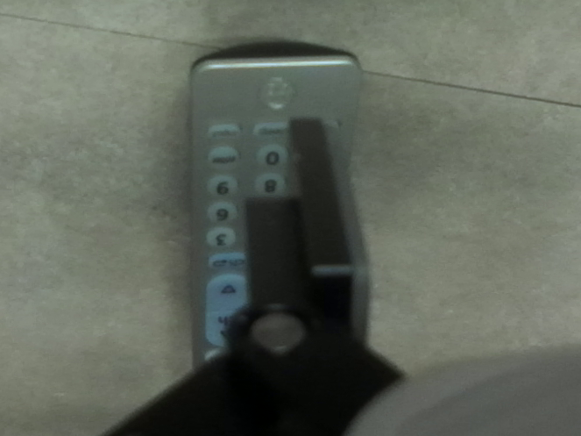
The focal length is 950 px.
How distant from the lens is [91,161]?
309 mm

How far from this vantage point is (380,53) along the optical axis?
29.2 centimetres

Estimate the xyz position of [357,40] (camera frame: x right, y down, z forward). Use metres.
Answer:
(0.020, -0.055, 0.288)

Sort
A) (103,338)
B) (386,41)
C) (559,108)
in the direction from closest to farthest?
(386,41) < (559,108) < (103,338)

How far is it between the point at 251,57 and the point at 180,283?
11.7 cm

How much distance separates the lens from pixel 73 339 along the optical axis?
37.4cm

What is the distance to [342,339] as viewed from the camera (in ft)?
0.348

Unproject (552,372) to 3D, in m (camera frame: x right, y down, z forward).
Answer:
(0.022, 0.013, 0.082)

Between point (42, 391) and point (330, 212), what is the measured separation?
0.304 meters

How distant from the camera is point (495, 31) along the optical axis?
0.954 feet

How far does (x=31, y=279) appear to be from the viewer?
0.347 metres

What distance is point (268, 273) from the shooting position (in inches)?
4.88

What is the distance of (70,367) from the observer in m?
0.386

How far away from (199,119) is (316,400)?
178mm

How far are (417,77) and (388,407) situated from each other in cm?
23.0

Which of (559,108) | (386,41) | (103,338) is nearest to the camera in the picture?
(386,41)

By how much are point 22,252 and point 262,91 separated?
123 mm

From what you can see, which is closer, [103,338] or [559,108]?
[559,108]

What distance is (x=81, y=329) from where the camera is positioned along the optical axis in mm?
371

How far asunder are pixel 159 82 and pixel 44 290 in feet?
0.349

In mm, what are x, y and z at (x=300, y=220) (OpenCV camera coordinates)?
(1, 0, 128)

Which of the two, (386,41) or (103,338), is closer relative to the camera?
(386,41)
